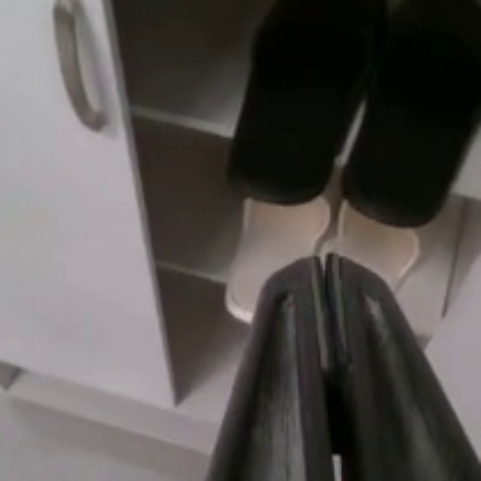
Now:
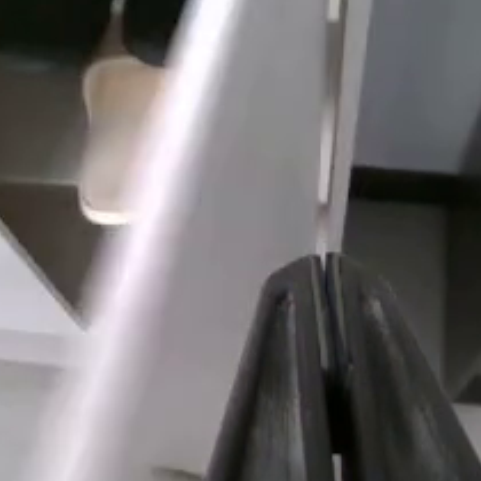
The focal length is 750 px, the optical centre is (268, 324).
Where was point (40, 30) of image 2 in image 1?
[279, 170]
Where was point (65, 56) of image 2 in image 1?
[295, 194]
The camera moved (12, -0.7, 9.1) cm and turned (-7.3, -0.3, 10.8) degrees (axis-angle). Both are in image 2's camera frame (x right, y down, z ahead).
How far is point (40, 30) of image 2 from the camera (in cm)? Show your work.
Same point in image 1: (279, 170)
Lens distortion: small
Corrected for the turn = (279, 170) rotated by (7.3, 0.3, -10.8) degrees = (244, 68)
Parallax in x = 244 − 40 = 204 px
Pixels from centre = 244 − 268 = -24 px
Depth = (focal length × move right − pixels from centre × move ahead) ÷ parallax = (750 × 12 − (-24) × 9.1) ÷ 204 = (9000 − (-218.4)) ÷ 204 = 9218.4 ÷ 204 = 45.2 cm
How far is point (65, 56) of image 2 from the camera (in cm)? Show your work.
Same point in image 1: (295, 194)
Lens distortion: small
Corrected for the turn = (295, 194) rotated by (7.3, 0.3, -10.8) degrees = (265, 90)
Parallax in x = 265 − 65 = 200 px
Pixels from centre = 265 − 268 = -3 px
Depth = (focal length × move right − pixels from centre × move ahead) ÷ parallax = (750 × 12 − (-3) × 9.1) ÷ 200 = (9000 − (-27.3)) ÷ 200 = 9027.3 ÷ 200 = 45.1 cm
